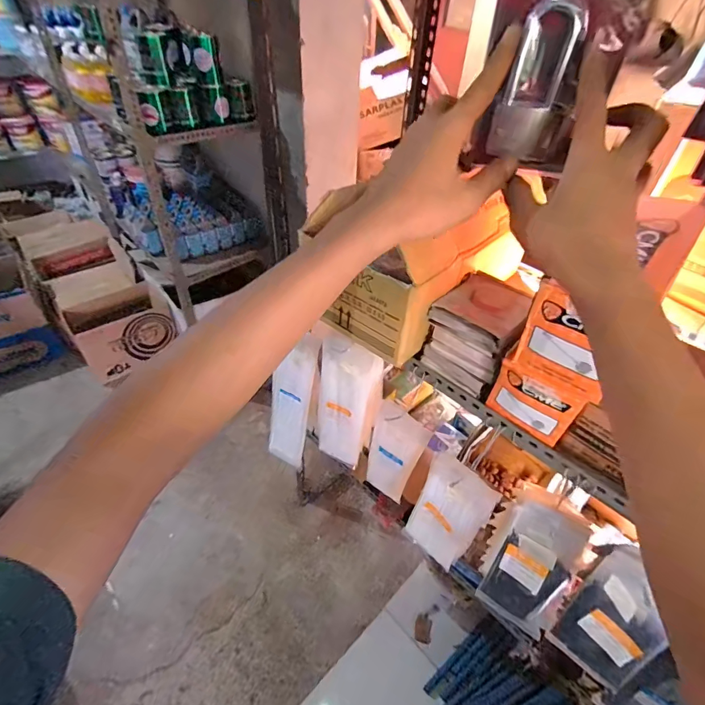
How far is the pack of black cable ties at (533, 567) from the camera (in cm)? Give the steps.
Endpoints: (561, 504), (500, 617)
True size ≈ 18.8 cm
Apparent size = √((561 − 500)² + (617 − 504)²) = 128 px
Focal length ≈ 400 px
Depth = focal length × true size ÷ apparent size = 400 × 18.8 ÷ 128 = 58.8 cm
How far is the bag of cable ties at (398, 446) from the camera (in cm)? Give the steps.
Endpoints: (409, 414), (374, 487)
True size ≈ 16.1 cm
Apparent size = √((409 − 374)² + (487 − 414)²) = 81 px
Depth = focal length × true size ÷ apparent size = 400 × 16.1 ÷ 81 = 79.5 cm
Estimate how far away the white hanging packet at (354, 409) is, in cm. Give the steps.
Endpoints: (355, 342), (346, 465)
True size ≈ 25.7 cm
Apparent size = √((355 − 346)² + (465 − 342)²) = 123 px
Depth = focal length × true size ÷ apparent size = 400 × 25.7 ÷ 123 = 83.6 cm
